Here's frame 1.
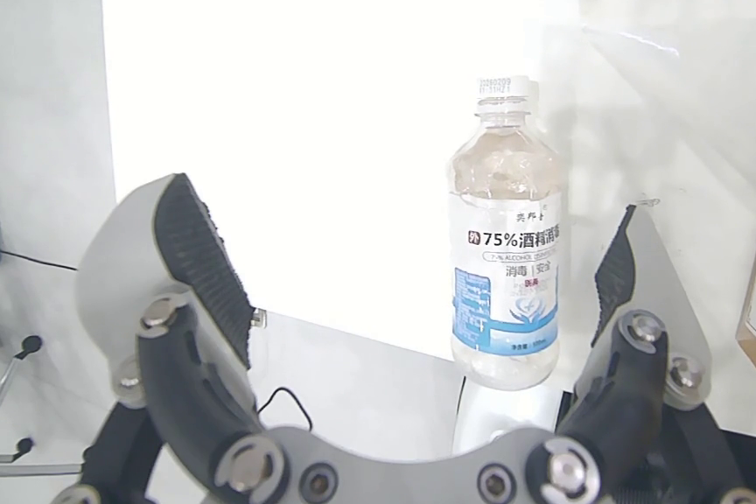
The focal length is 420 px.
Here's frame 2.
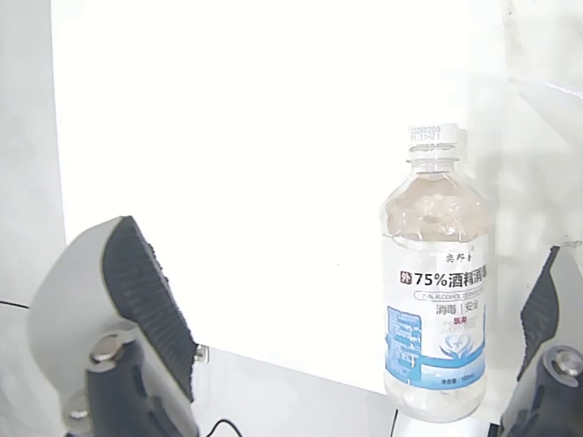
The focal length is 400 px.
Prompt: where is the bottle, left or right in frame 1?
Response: right

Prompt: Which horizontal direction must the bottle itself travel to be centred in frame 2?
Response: left

